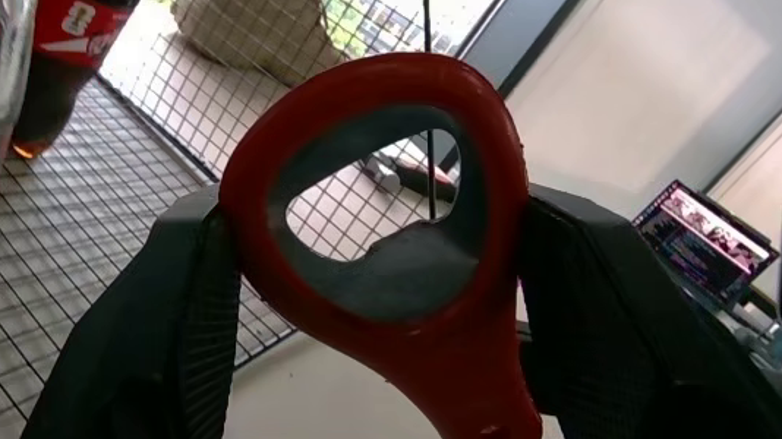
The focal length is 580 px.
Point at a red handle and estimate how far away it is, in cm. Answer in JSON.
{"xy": [451, 359], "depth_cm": 9.2}
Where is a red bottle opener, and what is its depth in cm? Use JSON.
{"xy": [422, 308], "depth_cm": 8.9}
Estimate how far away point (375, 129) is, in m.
0.083
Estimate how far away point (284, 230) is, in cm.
9.0
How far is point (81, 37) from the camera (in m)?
0.254
